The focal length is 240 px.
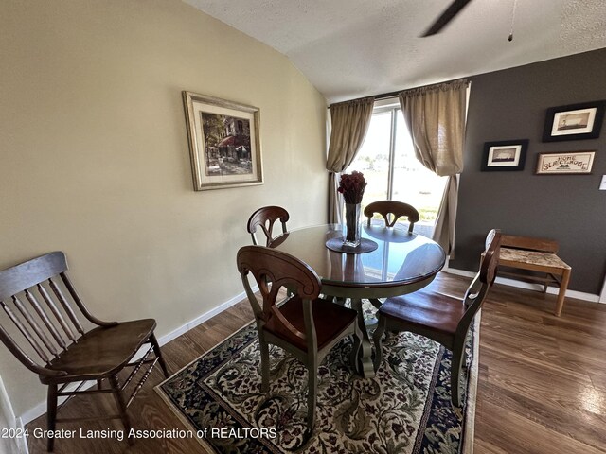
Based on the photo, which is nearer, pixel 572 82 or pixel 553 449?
pixel 553 449

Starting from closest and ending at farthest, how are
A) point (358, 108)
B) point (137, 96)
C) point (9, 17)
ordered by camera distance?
point (9, 17) → point (137, 96) → point (358, 108)

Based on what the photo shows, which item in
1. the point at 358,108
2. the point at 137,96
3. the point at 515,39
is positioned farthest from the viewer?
the point at 358,108

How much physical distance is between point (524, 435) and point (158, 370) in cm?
220

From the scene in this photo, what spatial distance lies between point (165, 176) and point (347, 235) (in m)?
1.44

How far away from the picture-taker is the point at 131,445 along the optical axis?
4.05 feet

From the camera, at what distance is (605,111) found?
7.08ft

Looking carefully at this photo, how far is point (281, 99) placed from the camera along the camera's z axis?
2723mm

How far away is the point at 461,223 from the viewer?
2.96 m

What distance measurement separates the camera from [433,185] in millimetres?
3146

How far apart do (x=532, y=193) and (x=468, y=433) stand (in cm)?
248

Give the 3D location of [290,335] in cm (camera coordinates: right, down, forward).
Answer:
(-7, 56, 125)

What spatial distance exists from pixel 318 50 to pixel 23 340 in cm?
323

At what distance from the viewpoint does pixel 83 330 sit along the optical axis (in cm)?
145

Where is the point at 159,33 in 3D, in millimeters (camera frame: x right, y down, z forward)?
(-992, -1338, 1676)

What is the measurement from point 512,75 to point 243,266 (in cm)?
325

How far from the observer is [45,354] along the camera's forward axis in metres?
1.29

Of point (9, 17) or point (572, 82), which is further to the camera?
point (572, 82)

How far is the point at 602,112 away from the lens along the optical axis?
7.11ft

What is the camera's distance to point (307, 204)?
341 centimetres

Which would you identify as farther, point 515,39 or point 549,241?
point 549,241

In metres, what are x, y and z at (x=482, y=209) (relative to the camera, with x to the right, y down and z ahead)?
(2.09, -0.20, 2.82)

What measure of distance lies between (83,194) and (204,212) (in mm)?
819
